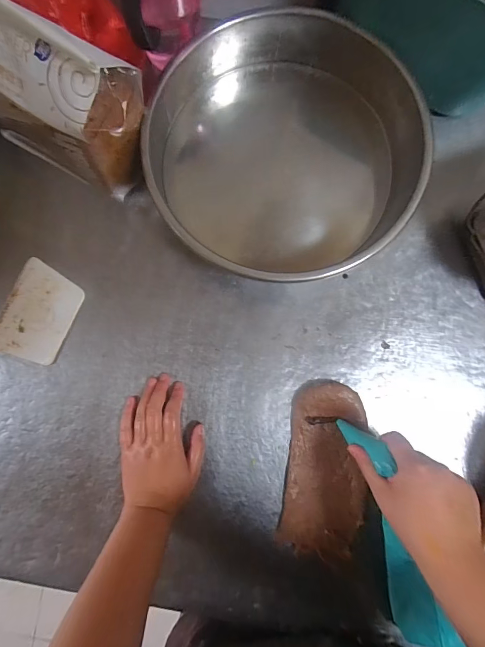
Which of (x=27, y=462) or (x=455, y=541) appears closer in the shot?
(x=455, y=541)

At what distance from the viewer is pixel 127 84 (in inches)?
13.32

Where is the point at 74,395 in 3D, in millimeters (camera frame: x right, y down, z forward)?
(-223, 92, 447)

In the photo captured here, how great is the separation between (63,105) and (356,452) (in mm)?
465

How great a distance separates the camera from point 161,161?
44.9 centimetres

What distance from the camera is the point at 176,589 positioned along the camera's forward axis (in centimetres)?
45.1

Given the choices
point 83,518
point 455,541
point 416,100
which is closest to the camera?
point 455,541

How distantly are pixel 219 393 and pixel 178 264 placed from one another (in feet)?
0.59

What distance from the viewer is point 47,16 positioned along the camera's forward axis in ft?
1.07

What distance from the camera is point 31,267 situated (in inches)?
17.45

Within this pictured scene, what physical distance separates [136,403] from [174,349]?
8.3 cm

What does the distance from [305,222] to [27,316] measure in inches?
15.82

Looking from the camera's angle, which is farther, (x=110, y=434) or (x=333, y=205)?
(x=333, y=205)

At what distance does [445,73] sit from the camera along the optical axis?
1.365ft

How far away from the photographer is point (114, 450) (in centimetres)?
44.8

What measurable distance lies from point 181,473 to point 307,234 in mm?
356

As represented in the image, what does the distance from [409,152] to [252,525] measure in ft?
1.64

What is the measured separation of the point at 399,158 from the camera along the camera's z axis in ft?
1.48

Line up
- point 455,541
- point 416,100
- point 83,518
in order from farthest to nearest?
point 83,518 → point 416,100 → point 455,541

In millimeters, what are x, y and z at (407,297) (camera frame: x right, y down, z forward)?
(210, -37, 468)

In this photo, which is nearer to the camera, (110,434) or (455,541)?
(455,541)

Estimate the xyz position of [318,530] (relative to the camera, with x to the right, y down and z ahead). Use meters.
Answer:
(0.090, 0.251, 0.454)

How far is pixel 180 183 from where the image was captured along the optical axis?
1.511ft
